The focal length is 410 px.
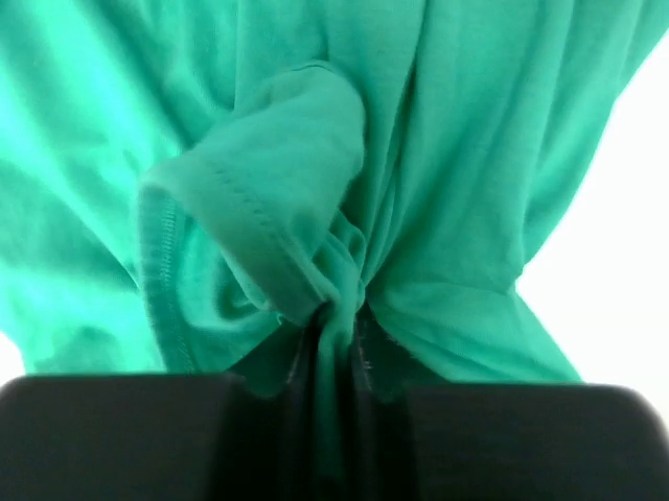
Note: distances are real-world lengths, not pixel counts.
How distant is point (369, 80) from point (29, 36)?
115mm

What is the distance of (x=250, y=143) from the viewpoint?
11.1 cm

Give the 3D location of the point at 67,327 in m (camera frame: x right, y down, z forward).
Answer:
(-0.109, 0.029, 0.164)

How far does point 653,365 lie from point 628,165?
0.258 ft

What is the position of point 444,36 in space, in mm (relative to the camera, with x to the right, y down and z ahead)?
(33, -68, 124)

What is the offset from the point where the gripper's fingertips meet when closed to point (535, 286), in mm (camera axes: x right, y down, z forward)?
(77, -6, 4)

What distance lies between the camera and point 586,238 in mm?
149

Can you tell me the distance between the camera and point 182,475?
3.1 cm

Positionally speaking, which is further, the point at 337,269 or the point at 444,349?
the point at 444,349

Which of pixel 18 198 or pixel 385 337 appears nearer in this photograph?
pixel 385 337

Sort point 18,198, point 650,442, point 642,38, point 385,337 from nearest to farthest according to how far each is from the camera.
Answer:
1. point 650,442
2. point 385,337
3. point 642,38
4. point 18,198

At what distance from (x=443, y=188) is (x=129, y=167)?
110 mm

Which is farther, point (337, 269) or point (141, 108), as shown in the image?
point (141, 108)

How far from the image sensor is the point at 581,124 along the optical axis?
133 mm

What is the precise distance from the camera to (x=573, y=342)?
0.514 ft

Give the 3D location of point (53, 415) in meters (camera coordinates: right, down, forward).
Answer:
(-0.023, 0.013, 0.033)

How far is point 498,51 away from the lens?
0.414 feet

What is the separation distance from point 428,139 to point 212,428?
116 millimetres

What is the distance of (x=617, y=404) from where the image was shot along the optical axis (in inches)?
1.29

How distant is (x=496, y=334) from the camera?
0.141m

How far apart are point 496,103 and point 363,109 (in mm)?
43

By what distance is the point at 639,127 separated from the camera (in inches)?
5.50

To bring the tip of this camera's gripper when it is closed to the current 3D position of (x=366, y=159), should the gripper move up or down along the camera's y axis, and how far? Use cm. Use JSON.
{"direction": "up", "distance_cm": 4.9}

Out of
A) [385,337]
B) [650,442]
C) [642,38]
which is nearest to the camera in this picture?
[650,442]

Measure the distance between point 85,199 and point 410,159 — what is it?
11.6 centimetres

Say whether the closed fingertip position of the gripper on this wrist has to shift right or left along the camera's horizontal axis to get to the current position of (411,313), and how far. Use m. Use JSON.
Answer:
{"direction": "right", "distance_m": 0.028}

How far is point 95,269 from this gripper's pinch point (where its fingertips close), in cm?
9.2
